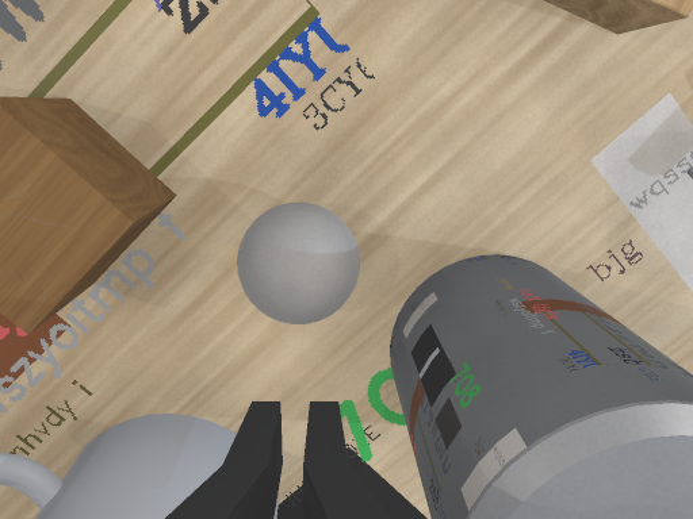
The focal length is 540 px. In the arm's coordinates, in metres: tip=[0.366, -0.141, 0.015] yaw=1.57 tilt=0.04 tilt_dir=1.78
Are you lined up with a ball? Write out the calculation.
Ball: pixel (298, 262)
Spot straight below the gripper: (305, 303)
Error right in the picture ≈ -0.001 m
Error up in the picture ≈ 0.027 m
Picture right, in the arm's axes = (cos(yaw), sin(yaw)) = (cos(1.57), sin(1.57)) = (0.001, 1.000)
Picture up, in the arm's axes = (-sin(yaw), cos(yaw)) = (-1.000, 0.001)
Move = error right × picture right + error up × picture up = -0.001 × (0.001, 1.000) + 0.027 × (-1.000, 0.001) = (-0.027, -0.001) m
New position = tip + move = (0.366, -0.141) + (-0.027, -0.001) = (0.339, -0.142) m
Distance to move = √((-0.027)² + (-0.001)²) = 0.027 m
Lined up (within 0.02 m)? 0.027 ≥ 0.02, so no
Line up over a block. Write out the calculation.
Block: pixel (64, 206)
Spot straight below the gripper: (305, 303)
Error right in the picture ≈ -0.062 m
Error up in the picture ≈ 0.046 m
Picture right, in the arm's axes = (cos(yaw), sin(yaw)) = (cos(1.57), sin(1.57)) = (0.001, 1.000)
Picture up, in the arm's axes = (-sin(yaw), cos(yaw)) = (-1.000, 0.001)
Move = error right × picture right + error up × picture up = -0.062 × (0.001, 1.000) + 0.046 × (-1.000, 0.001) = (-0.046, -0.062) m
New position = tip + move = (0.366, -0.141) + (-0.046, -0.062) = (0.320, -0.203) m
Distance to move = √((-0.046)² + (-0.062)²) = 0.077 m
Lined up before moving (within 0.02 m)? 0.077 ≥ 0.02, so no
